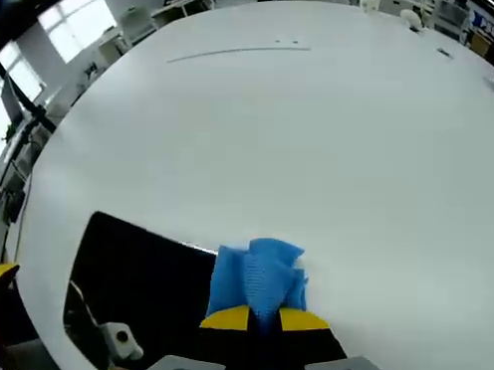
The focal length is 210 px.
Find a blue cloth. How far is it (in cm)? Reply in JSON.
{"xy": [258, 277], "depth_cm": 10.8}
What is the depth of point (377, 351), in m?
0.11
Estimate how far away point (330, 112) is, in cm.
19.4
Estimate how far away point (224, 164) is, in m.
0.19
